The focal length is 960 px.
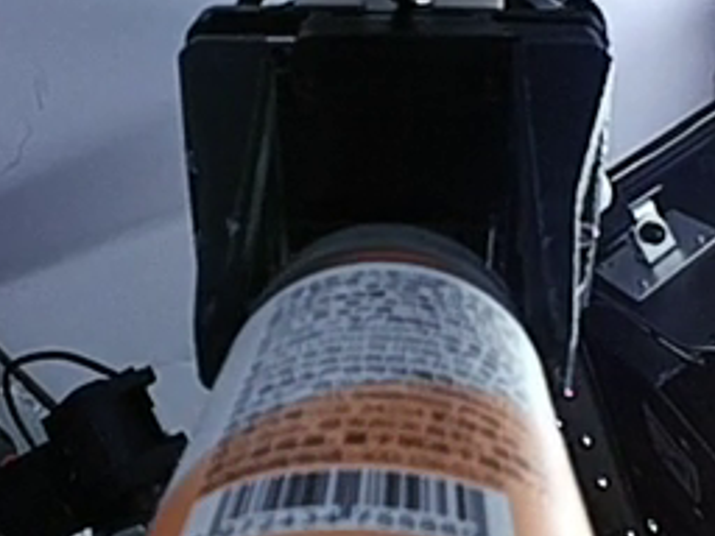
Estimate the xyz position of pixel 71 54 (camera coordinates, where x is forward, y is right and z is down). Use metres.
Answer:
(0.652, -0.205, -0.150)

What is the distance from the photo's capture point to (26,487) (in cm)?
57.3

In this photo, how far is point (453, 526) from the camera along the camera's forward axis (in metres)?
0.075

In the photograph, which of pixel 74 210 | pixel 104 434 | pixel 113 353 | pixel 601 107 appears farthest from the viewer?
pixel 113 353

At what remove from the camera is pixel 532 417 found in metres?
0.103

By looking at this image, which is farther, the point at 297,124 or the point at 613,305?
the point at 613,305

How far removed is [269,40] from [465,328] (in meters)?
0.113

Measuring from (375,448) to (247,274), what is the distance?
0.280ft

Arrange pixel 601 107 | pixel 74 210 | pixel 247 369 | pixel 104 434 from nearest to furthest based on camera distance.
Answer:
pixel 247 369
pixel 601 107
pixel 104 434
pixel 74 210

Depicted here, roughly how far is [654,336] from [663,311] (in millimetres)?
46

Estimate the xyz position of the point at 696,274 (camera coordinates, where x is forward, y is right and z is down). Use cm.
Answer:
(89.0, 32.7, 1.1)

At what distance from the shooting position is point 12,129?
66.8 centimetres

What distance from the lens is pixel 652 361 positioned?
81.6 cm

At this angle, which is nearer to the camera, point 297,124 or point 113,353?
point 297,124

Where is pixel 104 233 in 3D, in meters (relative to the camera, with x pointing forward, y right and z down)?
(0.753, -0.203, -0.026)

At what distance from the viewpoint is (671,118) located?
90.4cm

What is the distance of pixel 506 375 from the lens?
0.358 ft

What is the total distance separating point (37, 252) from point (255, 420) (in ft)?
2.276

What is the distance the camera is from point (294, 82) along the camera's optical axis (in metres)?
0.212

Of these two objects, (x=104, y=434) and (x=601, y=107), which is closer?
(x=601, y=107)

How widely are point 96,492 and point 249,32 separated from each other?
403mm

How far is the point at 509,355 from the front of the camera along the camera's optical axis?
0.117 meters
